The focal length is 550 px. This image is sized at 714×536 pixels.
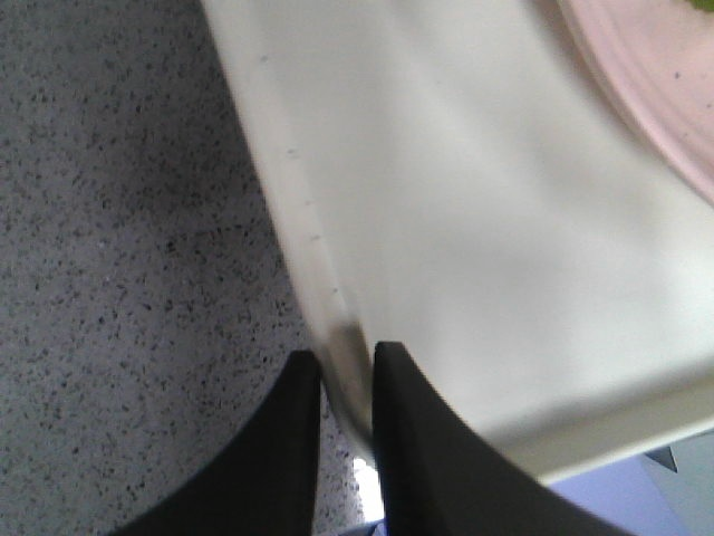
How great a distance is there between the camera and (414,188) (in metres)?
0.139

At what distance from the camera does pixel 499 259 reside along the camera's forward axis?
138 mm

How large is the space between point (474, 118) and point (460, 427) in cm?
8.5

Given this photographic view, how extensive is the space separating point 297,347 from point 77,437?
9.7 centimetres

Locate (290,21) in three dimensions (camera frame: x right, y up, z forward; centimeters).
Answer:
(-1.3, 5.5, 13.7)

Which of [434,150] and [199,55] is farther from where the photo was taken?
[199,55]

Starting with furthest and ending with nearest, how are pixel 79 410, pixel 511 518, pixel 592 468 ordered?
pixel 79 410, pixel 592 468, pixel 511 518

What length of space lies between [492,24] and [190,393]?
17.9cm

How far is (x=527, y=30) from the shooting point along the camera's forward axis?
0.145 metres

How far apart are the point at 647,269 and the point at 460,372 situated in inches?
2.18

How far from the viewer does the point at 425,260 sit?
0.136m

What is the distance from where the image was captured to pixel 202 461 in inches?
9.01

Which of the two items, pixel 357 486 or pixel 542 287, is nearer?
pixel 542 287

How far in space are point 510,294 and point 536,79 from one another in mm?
56

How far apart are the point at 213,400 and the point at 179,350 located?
0.083 feet

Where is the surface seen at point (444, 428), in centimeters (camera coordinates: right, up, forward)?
(1.5, -2.8, 8.4)

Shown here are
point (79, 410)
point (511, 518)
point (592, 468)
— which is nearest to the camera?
point (511, 518)

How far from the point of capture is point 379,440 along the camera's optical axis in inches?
4.17

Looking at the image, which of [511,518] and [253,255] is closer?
[511,518]

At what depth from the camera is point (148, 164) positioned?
0.753ft

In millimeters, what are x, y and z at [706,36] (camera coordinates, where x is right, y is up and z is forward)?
(101, 58, 153)

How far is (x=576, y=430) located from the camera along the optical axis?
13.2 centimetres

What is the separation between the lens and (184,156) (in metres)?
0.230
